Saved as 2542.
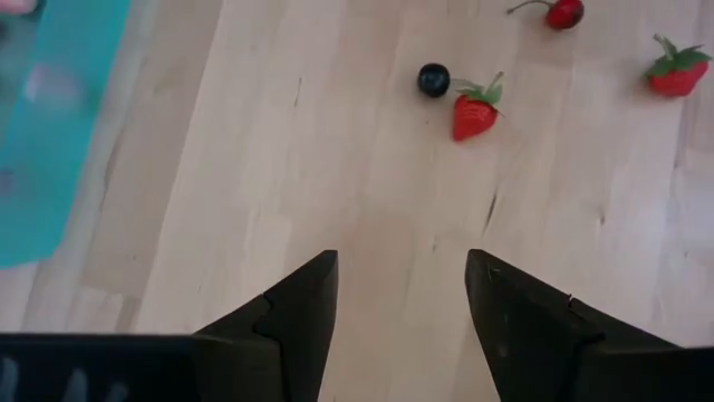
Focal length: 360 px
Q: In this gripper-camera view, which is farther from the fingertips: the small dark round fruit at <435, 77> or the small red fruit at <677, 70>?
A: The small red fruit
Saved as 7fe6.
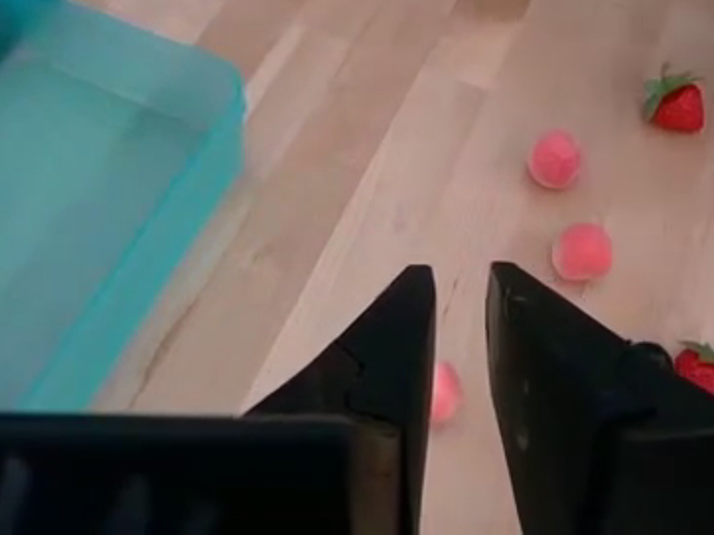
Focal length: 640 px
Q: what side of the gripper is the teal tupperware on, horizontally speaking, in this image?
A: Left
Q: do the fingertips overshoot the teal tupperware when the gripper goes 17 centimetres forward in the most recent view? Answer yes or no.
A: No
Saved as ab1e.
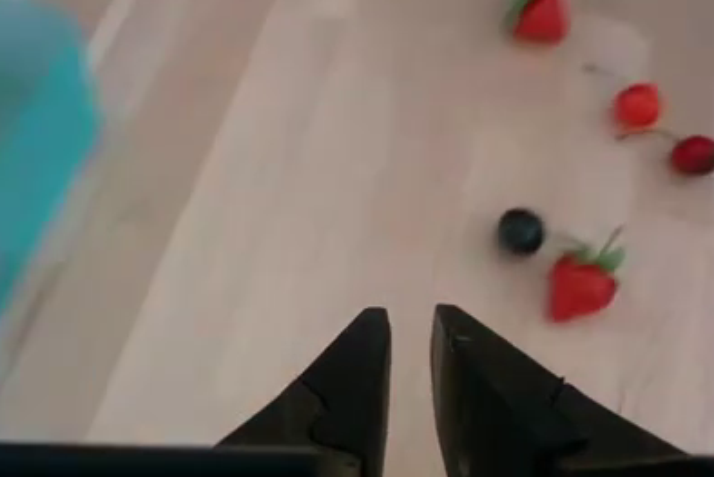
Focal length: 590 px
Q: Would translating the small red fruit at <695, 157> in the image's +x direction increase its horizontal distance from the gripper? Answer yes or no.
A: Yes
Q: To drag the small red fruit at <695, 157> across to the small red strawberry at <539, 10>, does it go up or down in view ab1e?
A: Up
